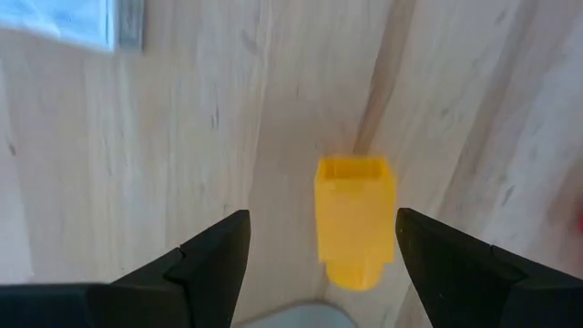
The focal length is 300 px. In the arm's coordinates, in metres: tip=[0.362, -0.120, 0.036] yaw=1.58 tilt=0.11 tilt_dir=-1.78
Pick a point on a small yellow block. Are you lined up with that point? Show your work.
Small yellow block: at (355, 188)
Going straight down, the gripper lands at: (321, 203)
Error right in the picture ≈ 0.013 m
Error up in the picture ≈ 0.007 m
Picture right, in the arm's axes = (cos(yaw), sin(yaw)) = (cos(1.58), sin(1.58)) = (-0.009, 1.000)
Picture up, in the arm's axes = (-sin(yaw), cos(yaw)) = (-1.000, -0.009)
Move = error right × picture right + error up × picture up = 0.013 × (-0.009, 1.000) + 0.007 × (-1.000, -0.009) = (-0.007, 0.013) m
New position = tip + move = (0.362, -0.120) + (-0.007, 0.013) = (0.355, -0.107) m
Distance to move = √((-0.007)² + 0.013²) = 0.015 m
Lined up (within 0.02 m)? 0.015 < 0.02, so yes
